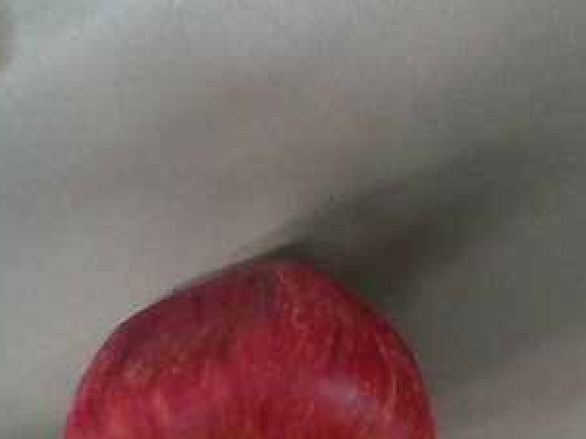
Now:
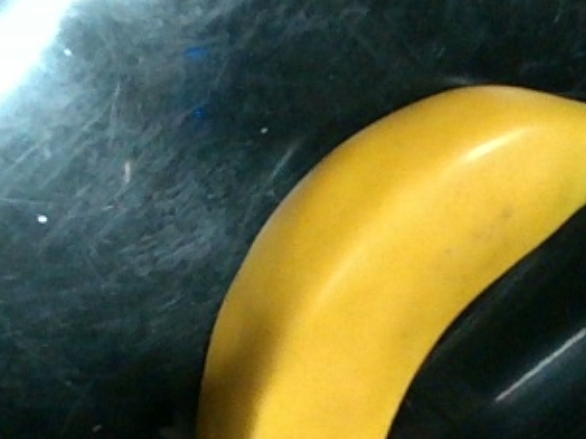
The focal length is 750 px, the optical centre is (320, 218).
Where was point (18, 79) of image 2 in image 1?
out of view
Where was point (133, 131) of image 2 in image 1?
out of view
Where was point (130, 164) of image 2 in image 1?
out of view
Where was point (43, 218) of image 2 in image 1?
out of view
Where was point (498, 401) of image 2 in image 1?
out of view
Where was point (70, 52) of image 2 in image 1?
out of view
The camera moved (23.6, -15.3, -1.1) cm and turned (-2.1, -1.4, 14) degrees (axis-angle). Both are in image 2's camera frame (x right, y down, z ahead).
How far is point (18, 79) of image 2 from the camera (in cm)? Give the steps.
Same point in image 1: out of view, so can't triangulate
Estimated depth: about 15.0 cm
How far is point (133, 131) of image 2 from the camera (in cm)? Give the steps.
Same point in image 1: out of view, so can't triangulate
Estimated depth: about 15.6 cm
